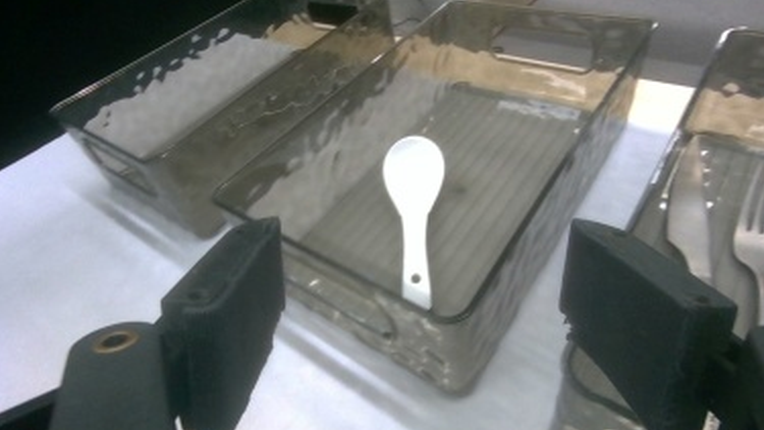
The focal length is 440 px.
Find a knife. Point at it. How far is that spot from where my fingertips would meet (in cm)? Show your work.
Where the fingertips would meet: at (417, 242), depth ~ 11.2 cm
Knife: at (687, 202), depth ~ 27.2 cm
Forward = object depth - fingertip depth = 27.2 - 11.2 = 16.0 cm
Right of the fingertips ~ 18.0 cm
Down from the fingertips ~ -1.5 cm
Straight-line distance = sqrt(forward**2 + right**2 + down**2) = sqrt(16.0**2 + 18.0**2 + (-1.5)**2) = 24.1 cm
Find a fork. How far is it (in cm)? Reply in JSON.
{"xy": [762, 231], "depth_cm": 25.2}
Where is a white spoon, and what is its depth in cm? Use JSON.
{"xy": [414, 168], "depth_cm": 30.8}
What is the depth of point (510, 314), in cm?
22.5
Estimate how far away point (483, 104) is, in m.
0.379
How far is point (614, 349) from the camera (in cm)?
8.2
